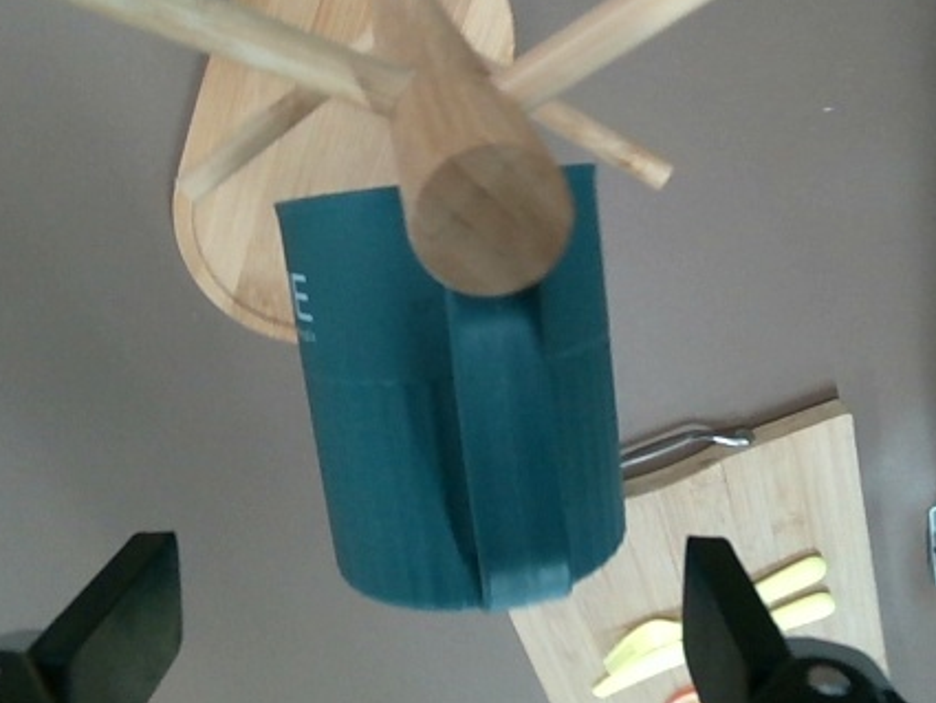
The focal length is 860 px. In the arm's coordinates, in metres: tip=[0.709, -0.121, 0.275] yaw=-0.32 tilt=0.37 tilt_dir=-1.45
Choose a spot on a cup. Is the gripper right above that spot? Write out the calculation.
Cup: at (465, 430)
Spot straight below the gripper: (420, 516)
Gap right in the picture ≈ 0.008 m
Gap up in the picture ≈ 0.032 m
Picture right, in the arm's axes = (cos(yaw), sin(yaw)) = (cos(-0.32), sin(-0.32)) = (0.949, -0.315)
Picture up, in the arm's axes = (-sin(yaw), cos(yaw)) = (0.315, 0.949)
Move = gap right × picture right + gap up × picture up = 0.008 × (0.949, -0.315) + 0.032 × (0.315, 0.949) = (0.018, 0.028) m
New position = tip + move = (0.709, -0.121) + (0.018, 0.028) = (0.727, -0.093) m
Length of the move = √(0.018² + 0.028²) = 0.033 m
Lined up (within 0.02 m)? 0.033 ≥ 0.02, so no
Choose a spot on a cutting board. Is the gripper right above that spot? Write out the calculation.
Cutting board: at (782, 496)
Spot straight below the gripper: (420, 516)
Gap right in the picture ≈ 0.240 m
Gap up in the picture ≈ -0.232 m (as if seen from straight overhead; perspective puts the point's pixel above the landing spot)
Picture right, in the arm's axes = (cos(yaw), sin(yaw)) = (cos(-0.32), sin(-0.32)) = (0.949, -0.315)
Picture up, in the arm's axes = (-sin(yaw), cos(yaw)) = (0.315, 0.949)
Move = gap right × picture right + gap up × picture up = 0.240 × (0.949, -0.315) + (-0.232) × (0.315, 0.949) = (0.155, -0.296) m
New position = tip + move = (0.709, -0.121) + (0.155, -0.296) = (0.864, -0.417) m
Length of the move = √(0.155² + (-0.296)²) = 0.334 m
Lined up (within 0.02 m)? 0.334 ≥ 0.02, so no
